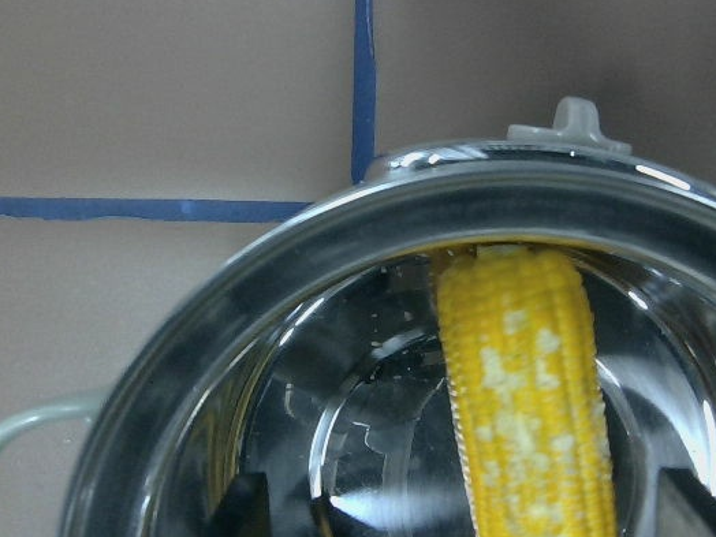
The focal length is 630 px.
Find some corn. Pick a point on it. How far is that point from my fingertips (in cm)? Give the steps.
Where the fingertips would meet: at (457, 484), depth: about 16.0 cm
Corn: at (515, 317), depth: about 19.4 cm
Forward = object depth - fingertip depth = 19.4 - 16.0 = 3.4 cm
Right of the fingertips: about 2.0 cm
Down from the fingertips: about -3.9 cm
Distance = sqrt(forward^2 + right^2 + down^2) = sqrt(3.4^2 + 2.0^2 + (-3.9)^2) = 5.5 cm
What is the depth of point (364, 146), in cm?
28.7
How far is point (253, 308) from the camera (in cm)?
16.0
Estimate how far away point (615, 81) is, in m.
0.285
